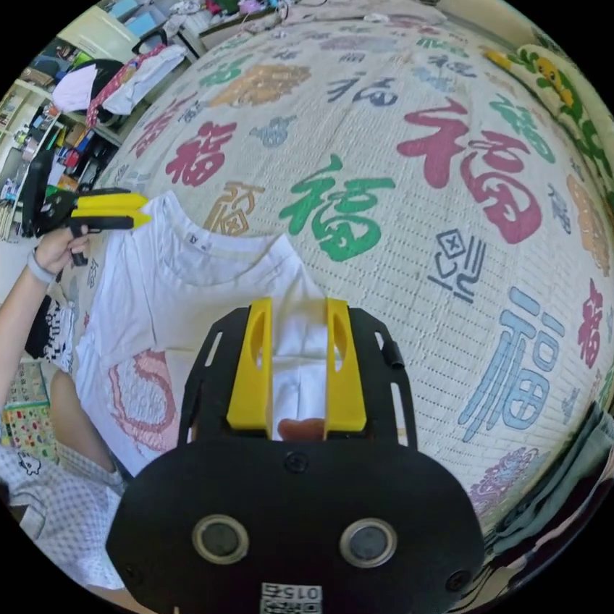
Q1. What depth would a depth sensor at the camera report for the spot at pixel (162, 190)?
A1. Looks like 26.0 cm.

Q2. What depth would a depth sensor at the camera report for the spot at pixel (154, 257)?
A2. Looks like 25.2 cm.

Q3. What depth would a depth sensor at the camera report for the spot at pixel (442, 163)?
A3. Looks like 17.2 cm.

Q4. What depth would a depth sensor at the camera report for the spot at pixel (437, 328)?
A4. Looks like 17.1 cm.

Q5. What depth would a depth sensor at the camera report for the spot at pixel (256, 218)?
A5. Looks like 21.3 cm.

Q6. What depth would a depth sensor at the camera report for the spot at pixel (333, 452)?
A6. Looks like 4.7 cm.

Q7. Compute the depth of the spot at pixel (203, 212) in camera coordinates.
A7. Estimated at 23.4 cm.

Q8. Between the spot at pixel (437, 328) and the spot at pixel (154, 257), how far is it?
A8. That's roughly 37.9 cm.

